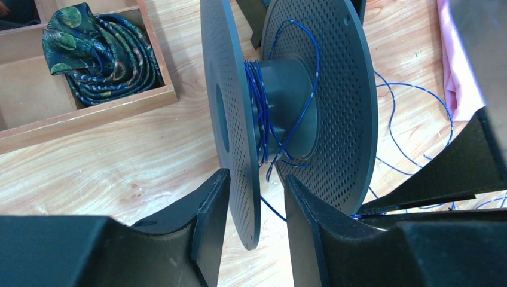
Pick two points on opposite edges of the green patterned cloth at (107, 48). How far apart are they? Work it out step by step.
Actual size ~ 8.5 cm
Endpoints: (48, 66), (146, 37)
Apparent size = sqrt((146 - 48)**2 + (66 - 37)**2) = 102 px
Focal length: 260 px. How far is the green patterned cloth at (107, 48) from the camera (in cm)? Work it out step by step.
Depth = focal length * actual size / apparent size = 260 * 8.5 / 102 = 21.7 cm
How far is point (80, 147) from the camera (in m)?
0.27
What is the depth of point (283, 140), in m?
0.18
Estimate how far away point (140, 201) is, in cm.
27.8
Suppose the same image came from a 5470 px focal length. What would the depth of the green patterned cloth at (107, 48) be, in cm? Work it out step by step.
Depth = focal length * actual size / apparent size = 5470 * 8.5 / 102 = 455.8 cm
